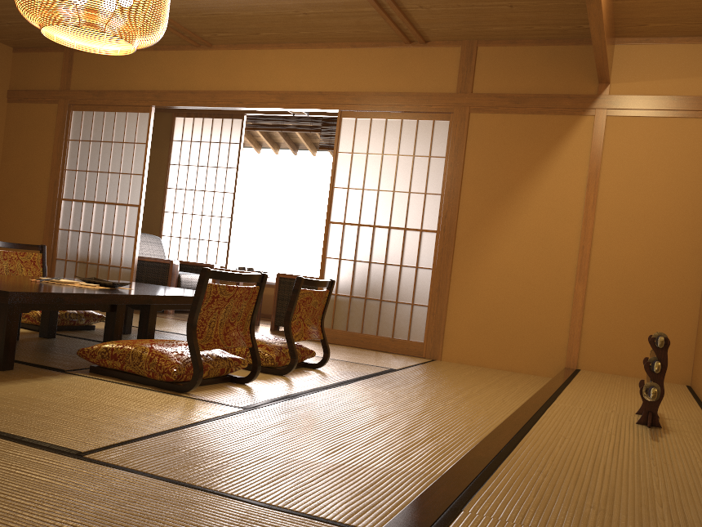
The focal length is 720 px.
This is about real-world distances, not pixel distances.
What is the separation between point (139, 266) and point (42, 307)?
3.89 m

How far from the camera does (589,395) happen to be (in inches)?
151

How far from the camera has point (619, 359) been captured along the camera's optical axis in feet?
16.9

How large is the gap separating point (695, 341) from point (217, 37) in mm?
4520

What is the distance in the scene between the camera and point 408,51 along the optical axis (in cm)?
587

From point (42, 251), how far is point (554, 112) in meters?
3.90

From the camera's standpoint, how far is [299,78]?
245 inches

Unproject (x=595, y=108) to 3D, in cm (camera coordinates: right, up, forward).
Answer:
(177, 112, 531)

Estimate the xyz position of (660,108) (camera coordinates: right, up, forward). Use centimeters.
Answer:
(218, 109, 515)

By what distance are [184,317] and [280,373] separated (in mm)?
3212

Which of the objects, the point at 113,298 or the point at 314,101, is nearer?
the point at 113,298

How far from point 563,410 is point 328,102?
3.67 metres

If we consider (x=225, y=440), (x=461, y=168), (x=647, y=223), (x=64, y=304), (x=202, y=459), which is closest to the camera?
(x=202, y=459)

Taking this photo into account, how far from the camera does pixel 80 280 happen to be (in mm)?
4477

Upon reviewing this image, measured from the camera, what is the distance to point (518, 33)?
17.7ft

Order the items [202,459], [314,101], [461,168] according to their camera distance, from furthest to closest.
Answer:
[314,101]
[461,168]
[202,459]

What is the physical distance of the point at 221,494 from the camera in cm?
180

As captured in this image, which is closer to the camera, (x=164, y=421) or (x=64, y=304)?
(x=164, y=421)

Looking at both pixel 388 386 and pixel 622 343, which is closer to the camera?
pixel 388 386

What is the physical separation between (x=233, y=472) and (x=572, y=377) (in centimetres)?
316

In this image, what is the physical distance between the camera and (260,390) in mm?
3360

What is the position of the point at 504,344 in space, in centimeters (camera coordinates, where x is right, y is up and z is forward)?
(116, -61, 546)

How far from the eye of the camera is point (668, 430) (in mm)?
3031
